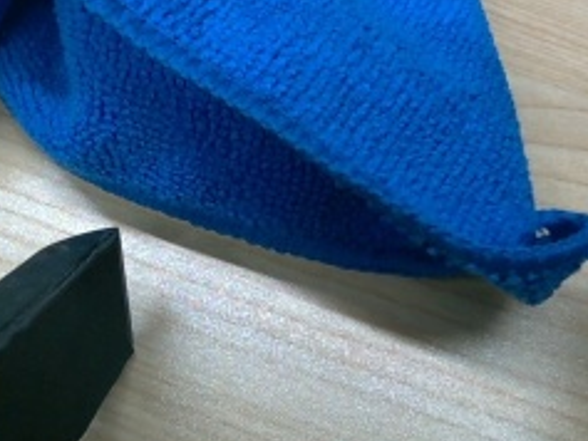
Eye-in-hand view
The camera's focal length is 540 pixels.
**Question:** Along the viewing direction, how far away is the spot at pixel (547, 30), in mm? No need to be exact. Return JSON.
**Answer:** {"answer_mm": 129}

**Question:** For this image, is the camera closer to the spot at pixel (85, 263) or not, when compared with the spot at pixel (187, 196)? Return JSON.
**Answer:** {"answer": true}

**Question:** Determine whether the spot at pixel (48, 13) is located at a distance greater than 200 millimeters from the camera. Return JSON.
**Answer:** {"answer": false}

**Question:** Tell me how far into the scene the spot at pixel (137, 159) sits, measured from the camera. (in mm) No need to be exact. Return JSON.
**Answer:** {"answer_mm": 114}

